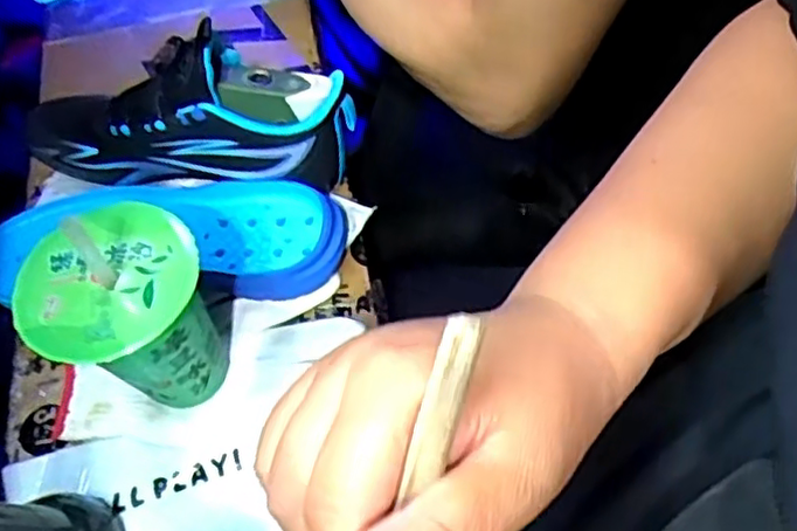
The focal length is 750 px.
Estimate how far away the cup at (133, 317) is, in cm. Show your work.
Endpoints: (12, 324), (215, 324)
True size ≈ 12.0 cm
Size in the image = 215 - 12 = 203 px
Distance from the camera = focal length × true size / size in the image = 750 × 12.0 / 203 = 44.3 cm
